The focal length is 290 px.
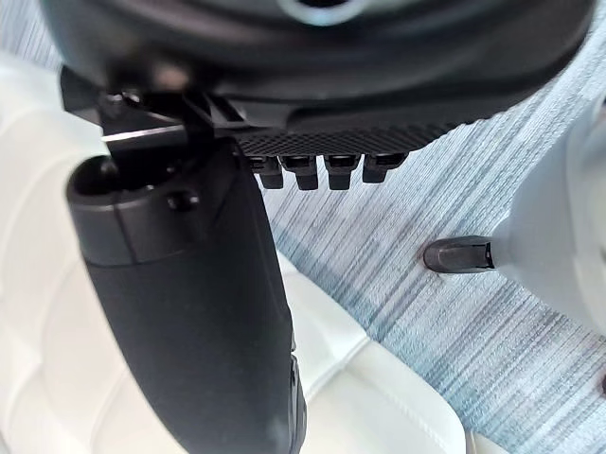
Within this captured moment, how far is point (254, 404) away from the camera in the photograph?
6.3 centimetres

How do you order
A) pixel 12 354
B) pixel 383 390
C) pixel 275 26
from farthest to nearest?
pixel 12 354 > pixel 383 390 > pixel 275 26

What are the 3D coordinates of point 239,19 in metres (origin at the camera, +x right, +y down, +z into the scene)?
(-0.009, -0.028, 0.037)

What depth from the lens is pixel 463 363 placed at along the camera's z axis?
22.42 inches

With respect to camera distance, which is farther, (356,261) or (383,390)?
(356,261)

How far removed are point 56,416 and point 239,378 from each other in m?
0.54

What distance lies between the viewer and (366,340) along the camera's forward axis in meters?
0.41

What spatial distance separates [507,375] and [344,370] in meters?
0.42

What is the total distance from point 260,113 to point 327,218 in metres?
0.61

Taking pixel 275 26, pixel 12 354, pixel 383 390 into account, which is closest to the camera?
pixel 275 26

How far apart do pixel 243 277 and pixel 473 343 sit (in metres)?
0.64

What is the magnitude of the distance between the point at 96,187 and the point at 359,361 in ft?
1.21

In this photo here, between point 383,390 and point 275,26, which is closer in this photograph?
point 275,26

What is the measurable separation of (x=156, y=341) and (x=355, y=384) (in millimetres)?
323

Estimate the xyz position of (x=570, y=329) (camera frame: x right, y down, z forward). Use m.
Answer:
(0.471, 0.181, 0.514)

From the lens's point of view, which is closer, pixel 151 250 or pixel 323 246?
pixel 151 250

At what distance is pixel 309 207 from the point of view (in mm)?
669

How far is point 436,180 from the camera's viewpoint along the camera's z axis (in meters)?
0.58

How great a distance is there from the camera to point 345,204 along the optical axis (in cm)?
65.0

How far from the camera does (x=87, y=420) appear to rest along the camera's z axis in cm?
36.3

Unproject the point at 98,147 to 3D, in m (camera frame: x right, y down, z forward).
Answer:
(-0.308, -0.121, 0.409)

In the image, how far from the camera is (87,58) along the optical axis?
0.136ft

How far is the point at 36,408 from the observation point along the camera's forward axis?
1.360 ft
